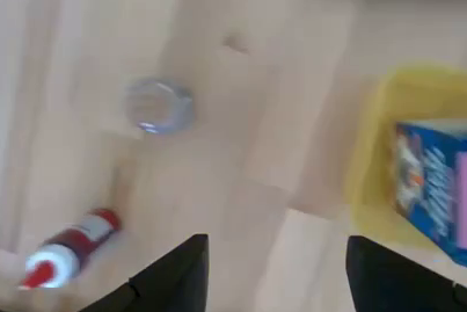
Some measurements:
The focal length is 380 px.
Question: Where should a robot be, right or left of the yellow plastic tray at (386, 120), to push it away from the side edge of the picture it's nearest?
Answer: right

Question: Cropping away the half of the image with the part of the yellow plastic tray at (386, 120), which half would be kept, right or left?
Answer: left

Question: Reading the photo right to left like a line of Arabic text, do you come to the blue carton at (462, 190) before or after the photo's centre?
Answer: before

